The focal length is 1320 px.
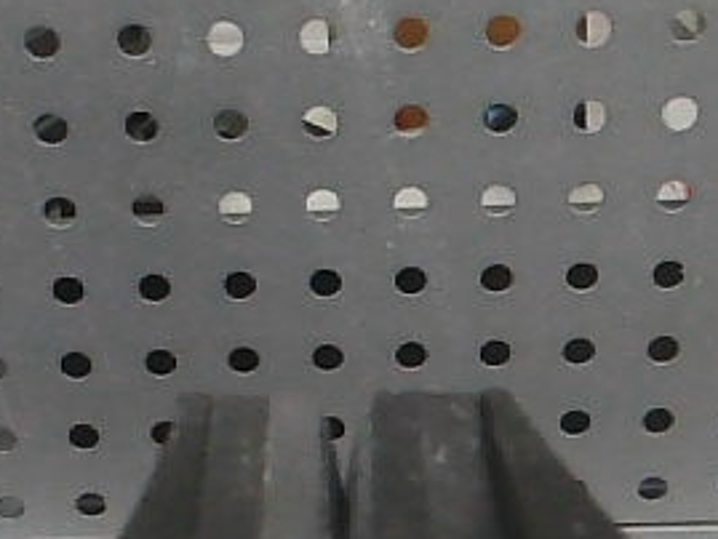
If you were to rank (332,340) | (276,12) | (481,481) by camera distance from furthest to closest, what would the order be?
(332,340), (276,12), (481,481)

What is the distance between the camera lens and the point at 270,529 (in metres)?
0.09

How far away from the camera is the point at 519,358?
0.822 ft

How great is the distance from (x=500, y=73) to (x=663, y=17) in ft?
0.10

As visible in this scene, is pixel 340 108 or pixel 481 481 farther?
pixel 340 108

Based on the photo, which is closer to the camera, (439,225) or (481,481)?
(481,481)

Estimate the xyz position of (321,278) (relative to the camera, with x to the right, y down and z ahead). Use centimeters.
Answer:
(-0.7, 0.2, 24.7)

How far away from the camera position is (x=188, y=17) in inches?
8.74

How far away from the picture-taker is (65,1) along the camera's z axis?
0.723 feet

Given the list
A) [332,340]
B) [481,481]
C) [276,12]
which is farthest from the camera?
[332,340]

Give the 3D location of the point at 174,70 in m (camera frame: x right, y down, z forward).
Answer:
(-0.032, -0.034, 0.226)

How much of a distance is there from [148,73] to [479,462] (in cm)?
14.3

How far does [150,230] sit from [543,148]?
0.07 m

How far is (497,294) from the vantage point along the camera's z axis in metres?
0.24

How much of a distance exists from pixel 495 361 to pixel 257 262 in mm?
50

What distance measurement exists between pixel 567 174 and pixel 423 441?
140 millimetres

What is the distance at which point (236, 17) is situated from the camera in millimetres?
222

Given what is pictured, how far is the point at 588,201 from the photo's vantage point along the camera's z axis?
24.1cm

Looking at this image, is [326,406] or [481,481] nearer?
[481,481]

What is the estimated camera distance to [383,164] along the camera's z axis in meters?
0.23

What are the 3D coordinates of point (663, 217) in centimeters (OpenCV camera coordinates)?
(5.5, -0.9, 23.9)

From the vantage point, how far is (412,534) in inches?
3.58

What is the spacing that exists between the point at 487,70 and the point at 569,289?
0.04 metres
